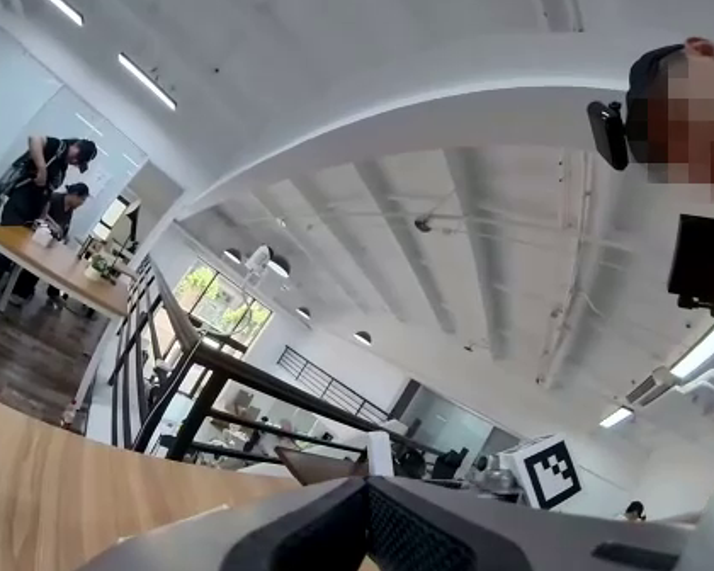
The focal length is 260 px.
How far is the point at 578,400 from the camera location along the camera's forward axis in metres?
4.05

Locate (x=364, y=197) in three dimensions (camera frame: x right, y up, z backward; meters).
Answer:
(0.121, 1.424, -4.215)

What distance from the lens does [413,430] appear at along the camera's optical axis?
5.59 m

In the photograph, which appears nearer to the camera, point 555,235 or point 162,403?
point 162,403

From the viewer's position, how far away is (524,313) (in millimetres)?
3758

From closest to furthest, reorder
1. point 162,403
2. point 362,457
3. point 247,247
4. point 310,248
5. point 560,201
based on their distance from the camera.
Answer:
point 162,403 < point 362,457 < point 560,201 < point 310,248 < point 247,247

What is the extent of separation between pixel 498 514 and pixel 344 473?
1.48m

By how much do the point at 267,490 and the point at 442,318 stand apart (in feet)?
18.54

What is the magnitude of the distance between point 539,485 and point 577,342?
457.7 cm

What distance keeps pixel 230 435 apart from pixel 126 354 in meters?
4.65

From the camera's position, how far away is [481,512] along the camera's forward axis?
0.05m

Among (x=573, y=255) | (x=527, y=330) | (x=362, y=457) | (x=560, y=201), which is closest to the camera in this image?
(x=362, y=457)

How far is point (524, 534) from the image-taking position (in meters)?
0.04

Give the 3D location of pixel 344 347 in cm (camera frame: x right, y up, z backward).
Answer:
(-35.7, -170.3, -692.8)

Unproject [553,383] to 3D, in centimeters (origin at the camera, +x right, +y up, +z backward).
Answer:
(427.8, -189.8, -445.2)

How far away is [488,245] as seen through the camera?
3.29 meters

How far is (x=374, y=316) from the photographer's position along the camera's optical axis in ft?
23.48

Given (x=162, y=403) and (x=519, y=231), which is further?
(x=519, y=231)

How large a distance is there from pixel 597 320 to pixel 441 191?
267.2 centimetres

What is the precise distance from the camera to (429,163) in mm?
3020

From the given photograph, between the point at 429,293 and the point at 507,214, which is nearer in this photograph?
the point at 507,214

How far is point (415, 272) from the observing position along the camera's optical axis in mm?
4834

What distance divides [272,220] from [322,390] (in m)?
4.46
